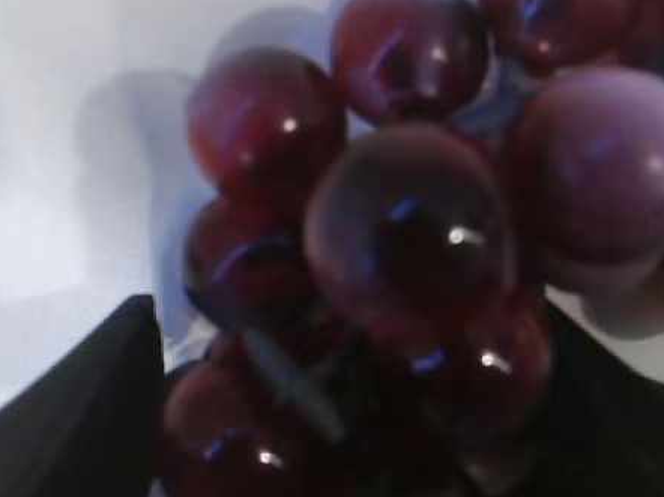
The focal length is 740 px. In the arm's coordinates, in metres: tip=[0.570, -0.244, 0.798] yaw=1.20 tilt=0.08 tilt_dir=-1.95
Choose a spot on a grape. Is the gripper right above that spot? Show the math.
Grape: at (410, 44)
Spot straight below the gripper: (328, 314)
Error right in the image: about 0.011 m
Error up in the image: about 0.049 m
Image right, in the arm's axes = (cos(yaw), sin(yaw)) = (cos(1.20), sin(1.20)) = (0.362, 0.932)
Image up, in the arm's axes = (-sin(yaw), cos(yaw)) = (-0.932, 0.362)
Move = error right * image right + error up * image up = 0.011 * (0.362, 0.932) + 0.049 * (-0.932, 0.362) = (-0.042, 0.028) m
Goal = tip + move = (0.570, -0.244) + (-0.042, 0.028) = (0.528, -0.216) m
Length of the move = sqrt((-0.042)^2 + 0.028^2) = 0.050 m
Lined up (within 0.02 m)? 0.050 >= 0.02, so no
